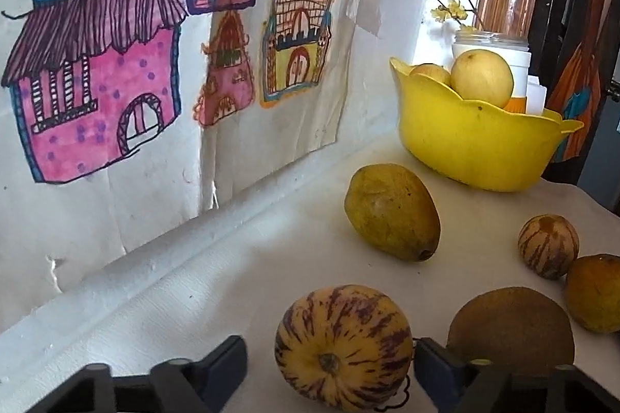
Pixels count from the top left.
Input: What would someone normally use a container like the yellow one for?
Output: It's normally used for holding things such as fruit or small household items.
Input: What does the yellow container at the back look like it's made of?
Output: It looks like it's made of plastic.
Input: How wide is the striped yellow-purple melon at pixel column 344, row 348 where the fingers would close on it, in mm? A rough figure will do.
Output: 49 millimetres
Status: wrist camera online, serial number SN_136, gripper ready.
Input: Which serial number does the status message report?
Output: The status message reports serial number SN_136.
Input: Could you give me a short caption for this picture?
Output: Assorted fruit sits on a white surface beside colorful drawings of buildings and a yellow basket.
